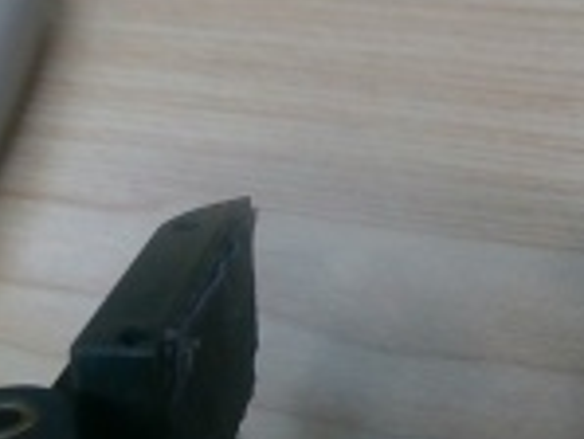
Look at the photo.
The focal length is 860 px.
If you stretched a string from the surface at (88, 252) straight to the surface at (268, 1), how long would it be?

Around 57 mm.

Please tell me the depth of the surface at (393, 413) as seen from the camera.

Maybe 115 mm.

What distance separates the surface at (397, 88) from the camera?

The depth is 143 mm.

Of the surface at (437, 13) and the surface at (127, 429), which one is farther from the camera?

That would be the surface at (437, 13).

